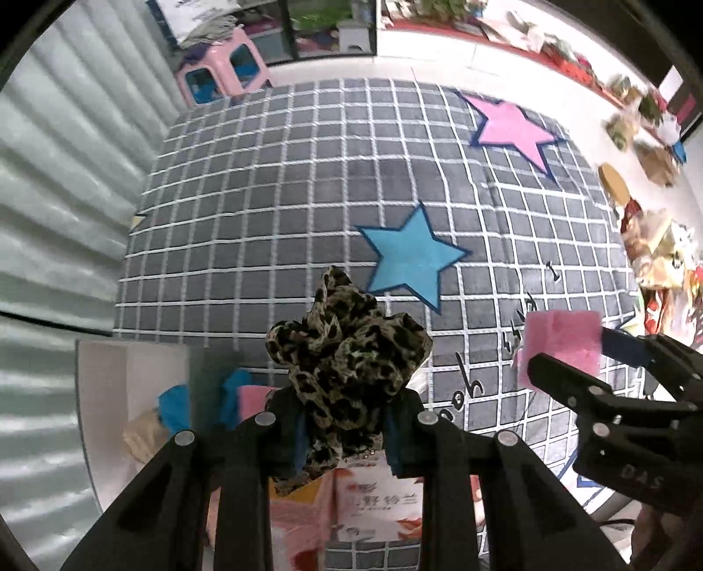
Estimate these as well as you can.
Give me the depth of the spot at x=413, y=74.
111.1 cm
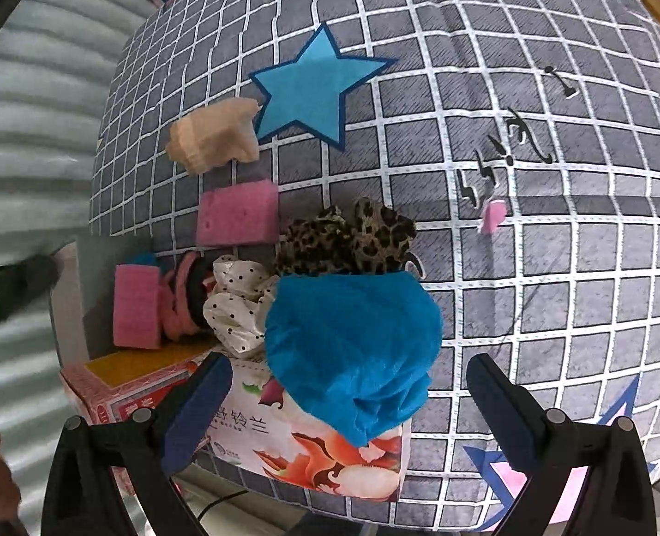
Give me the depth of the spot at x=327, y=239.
16.1 cm
